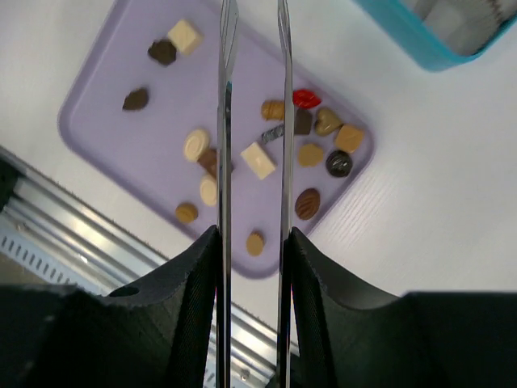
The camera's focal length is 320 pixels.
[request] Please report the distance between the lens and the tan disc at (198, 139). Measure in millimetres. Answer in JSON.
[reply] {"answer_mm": 337}
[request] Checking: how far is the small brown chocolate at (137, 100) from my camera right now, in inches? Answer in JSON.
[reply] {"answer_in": 13.1}
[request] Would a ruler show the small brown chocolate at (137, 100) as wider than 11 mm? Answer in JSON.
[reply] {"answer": true}
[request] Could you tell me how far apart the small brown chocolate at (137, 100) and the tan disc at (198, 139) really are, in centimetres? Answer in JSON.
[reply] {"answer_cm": 7.6}
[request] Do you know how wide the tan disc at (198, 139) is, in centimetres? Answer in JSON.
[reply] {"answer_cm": 2.3}
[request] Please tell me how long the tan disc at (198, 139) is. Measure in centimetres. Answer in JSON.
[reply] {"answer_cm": 3.6}
